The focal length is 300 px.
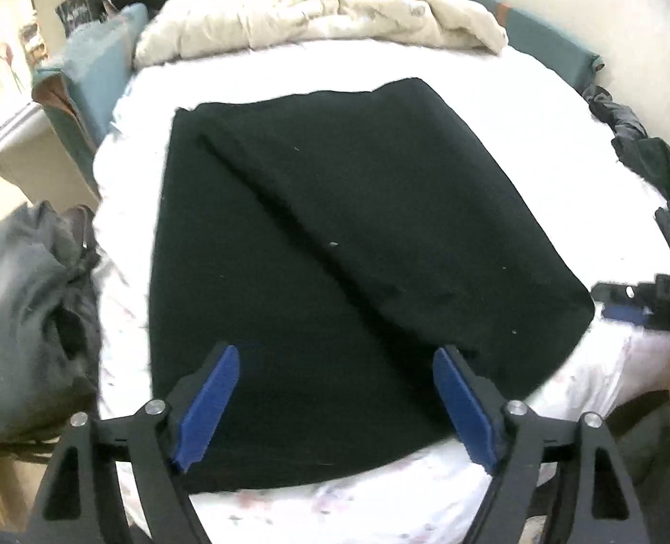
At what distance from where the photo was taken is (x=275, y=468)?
7.57 inches

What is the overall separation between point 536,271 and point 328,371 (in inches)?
10.58

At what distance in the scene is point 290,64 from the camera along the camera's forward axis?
0.534 m

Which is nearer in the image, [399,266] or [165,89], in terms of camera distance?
[399,266]

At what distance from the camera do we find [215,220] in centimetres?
28.7

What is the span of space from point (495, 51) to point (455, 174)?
2.691ft

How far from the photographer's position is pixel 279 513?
182mm

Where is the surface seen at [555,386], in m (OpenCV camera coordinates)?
(0.245, 0.127, 0.241)

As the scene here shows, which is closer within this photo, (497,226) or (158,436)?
(158,436)

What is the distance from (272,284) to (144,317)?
0.439ft

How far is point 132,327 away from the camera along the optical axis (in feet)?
0.770

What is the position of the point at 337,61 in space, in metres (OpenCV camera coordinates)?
(0.007, -0.480, 0.547)

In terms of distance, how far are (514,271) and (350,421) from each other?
9.42 inches

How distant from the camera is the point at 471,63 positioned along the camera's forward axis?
630mm

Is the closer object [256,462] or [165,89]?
[256,462]

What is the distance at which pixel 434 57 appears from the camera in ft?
2.015

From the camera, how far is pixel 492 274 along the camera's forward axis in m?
0.288
